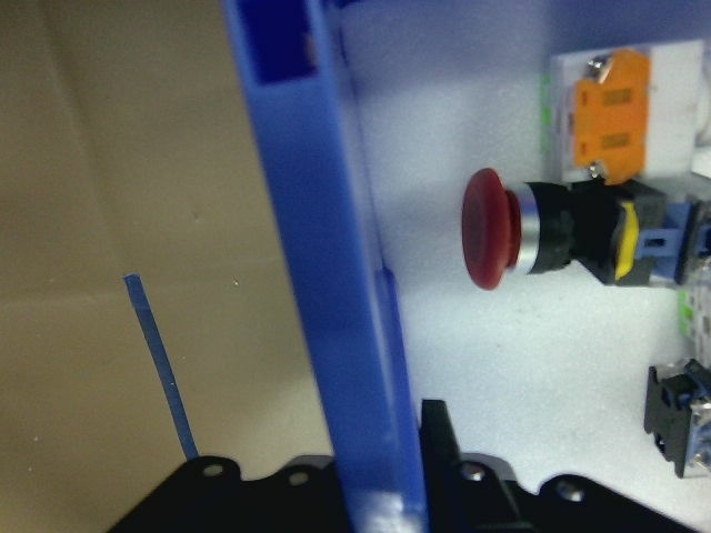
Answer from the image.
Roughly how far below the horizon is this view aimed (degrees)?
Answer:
67
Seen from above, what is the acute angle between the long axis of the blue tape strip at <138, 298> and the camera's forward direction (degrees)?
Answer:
13
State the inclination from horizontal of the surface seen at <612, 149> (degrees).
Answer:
4
